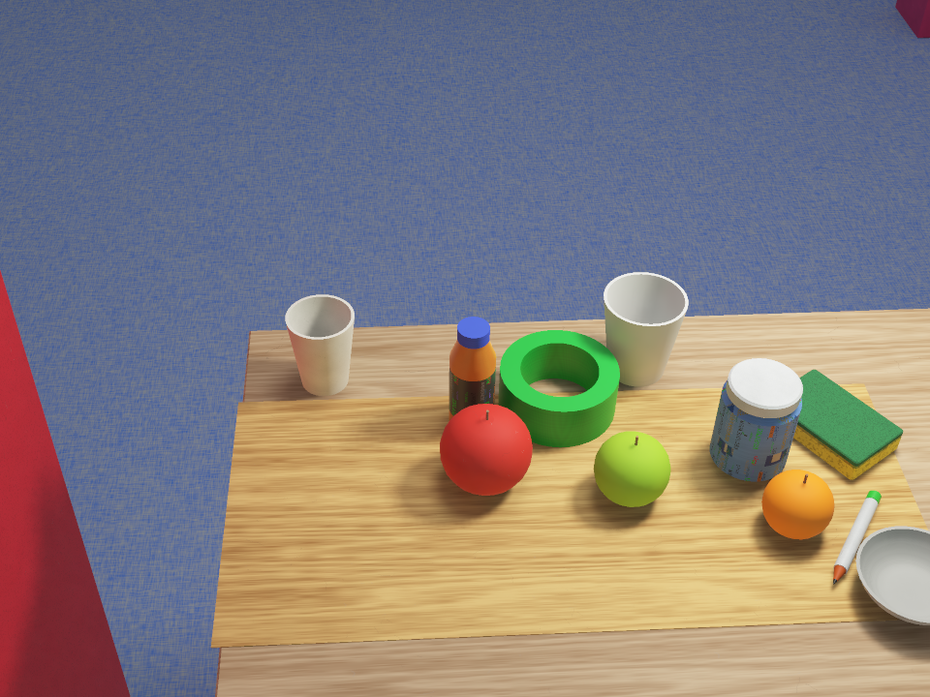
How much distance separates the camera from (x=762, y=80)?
318.3cm

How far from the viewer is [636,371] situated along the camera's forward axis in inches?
47.34

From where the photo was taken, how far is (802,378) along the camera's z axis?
1.195 metres

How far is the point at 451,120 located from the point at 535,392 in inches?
77.53

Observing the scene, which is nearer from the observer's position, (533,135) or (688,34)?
(533,135)

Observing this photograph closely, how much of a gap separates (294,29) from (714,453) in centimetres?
252.4

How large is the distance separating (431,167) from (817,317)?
65.40 inches

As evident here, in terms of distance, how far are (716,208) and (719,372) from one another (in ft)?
5.187

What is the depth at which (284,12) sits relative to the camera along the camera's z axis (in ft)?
11.241

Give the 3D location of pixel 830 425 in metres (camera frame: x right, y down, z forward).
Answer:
(0.345, 0.073, 1.147)

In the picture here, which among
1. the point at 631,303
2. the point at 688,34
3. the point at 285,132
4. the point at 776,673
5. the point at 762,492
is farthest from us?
the point at 688,34

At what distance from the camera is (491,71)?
3.198 meters

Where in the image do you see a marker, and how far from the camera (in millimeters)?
(855,534), 1066 millimeters

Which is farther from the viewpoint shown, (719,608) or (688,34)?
(688,34)

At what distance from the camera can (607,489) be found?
1.076m

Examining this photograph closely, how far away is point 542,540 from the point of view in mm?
1071

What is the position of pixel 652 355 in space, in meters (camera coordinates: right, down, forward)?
(0.183, 0.007, 1.185)

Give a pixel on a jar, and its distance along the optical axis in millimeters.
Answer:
[757,419], 1072 millimeters

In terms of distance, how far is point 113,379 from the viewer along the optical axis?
2.303 m
